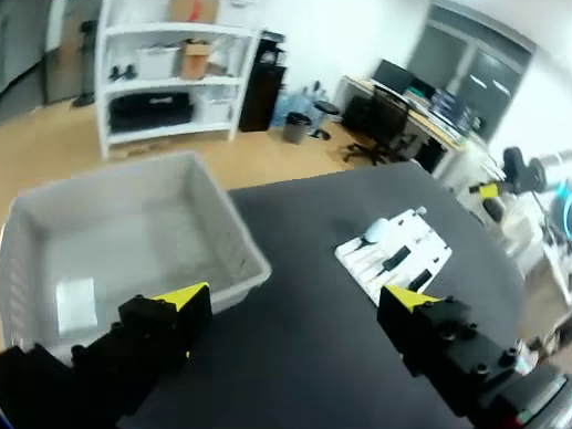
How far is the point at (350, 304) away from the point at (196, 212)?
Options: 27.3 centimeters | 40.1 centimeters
27.3 centimeters
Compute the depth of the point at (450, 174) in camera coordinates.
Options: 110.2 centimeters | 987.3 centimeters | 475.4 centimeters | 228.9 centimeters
228.9 centimeters
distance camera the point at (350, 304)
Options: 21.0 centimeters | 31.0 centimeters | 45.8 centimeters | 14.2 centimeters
31.0 centimeters
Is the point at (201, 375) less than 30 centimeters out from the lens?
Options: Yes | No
Yes
